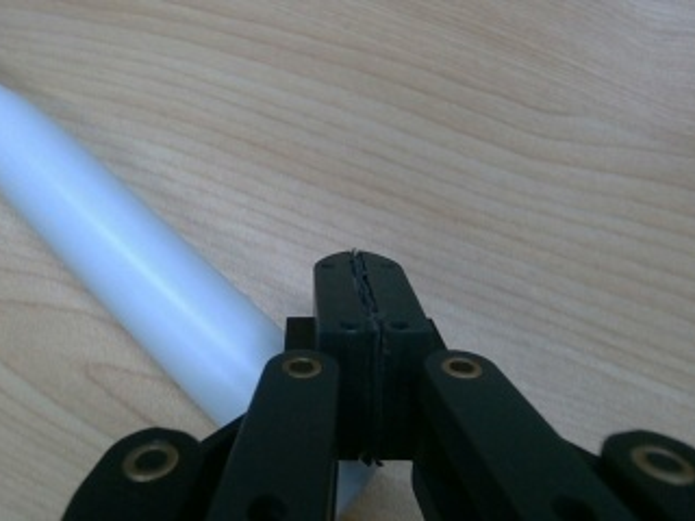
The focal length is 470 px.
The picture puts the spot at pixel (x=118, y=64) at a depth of 15.0 centimeters.
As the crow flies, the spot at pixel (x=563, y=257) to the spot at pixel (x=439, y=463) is 9.2 centimeters.
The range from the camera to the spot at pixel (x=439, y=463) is 6.8 centimeters.
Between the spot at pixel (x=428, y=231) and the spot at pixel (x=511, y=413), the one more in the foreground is the spot at pixel (x=511, y=413).
